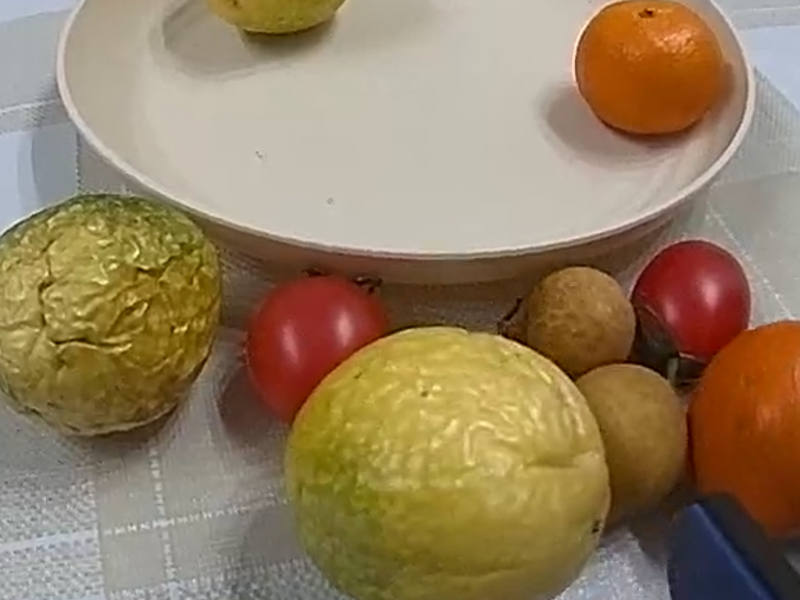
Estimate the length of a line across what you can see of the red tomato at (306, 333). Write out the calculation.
True span ≈ 3.3 cm
Endpoints: (252, 383), (358, 286)
Apparent span = √((358 - 252)² + (383 - 286)²) = 144 px
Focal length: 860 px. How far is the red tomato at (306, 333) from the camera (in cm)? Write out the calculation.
Distance = focal length · true span / apparent span = 860 · 3.3 / 144 = 19.7 cm
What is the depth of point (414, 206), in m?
0.25
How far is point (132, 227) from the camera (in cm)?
19.0
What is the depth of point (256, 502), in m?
0.19
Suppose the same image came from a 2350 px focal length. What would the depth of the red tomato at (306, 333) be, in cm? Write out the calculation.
Distance = focal length · true span / apparent span = 2350 · 3.3 / 144 = 53.9 cm
